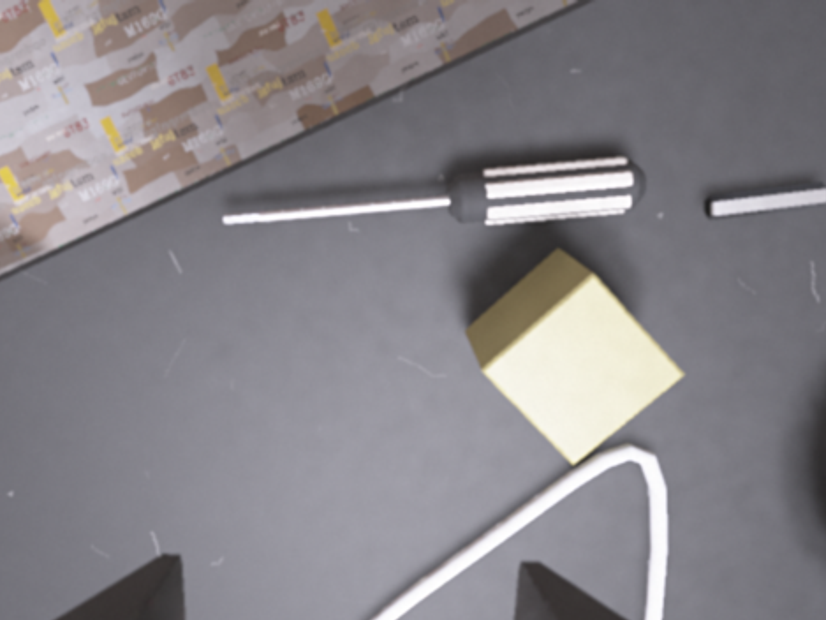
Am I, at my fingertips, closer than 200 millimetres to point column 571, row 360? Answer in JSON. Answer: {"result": true}
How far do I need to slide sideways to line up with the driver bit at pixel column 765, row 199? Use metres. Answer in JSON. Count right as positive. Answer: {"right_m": 0.113}
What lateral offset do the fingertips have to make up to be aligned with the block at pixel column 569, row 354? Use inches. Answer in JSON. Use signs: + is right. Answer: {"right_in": 2.1}
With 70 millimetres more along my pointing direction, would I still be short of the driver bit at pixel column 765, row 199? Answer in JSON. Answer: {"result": true}
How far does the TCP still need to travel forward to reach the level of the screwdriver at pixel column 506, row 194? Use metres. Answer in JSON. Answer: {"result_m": 0.107}
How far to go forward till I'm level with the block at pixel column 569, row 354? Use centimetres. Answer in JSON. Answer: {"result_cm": 8.3}
